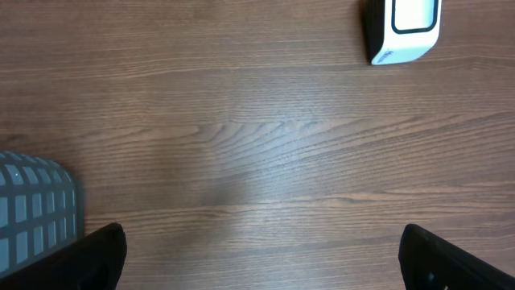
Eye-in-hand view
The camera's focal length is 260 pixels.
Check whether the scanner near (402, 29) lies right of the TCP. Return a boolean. True
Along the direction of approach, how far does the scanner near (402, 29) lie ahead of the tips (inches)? 13.5
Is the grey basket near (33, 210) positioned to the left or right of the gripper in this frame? left
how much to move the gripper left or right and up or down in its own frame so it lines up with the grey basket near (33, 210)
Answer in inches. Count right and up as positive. [-9.1, -4.1]
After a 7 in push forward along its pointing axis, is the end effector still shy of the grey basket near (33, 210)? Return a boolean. False
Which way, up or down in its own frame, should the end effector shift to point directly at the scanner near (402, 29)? up
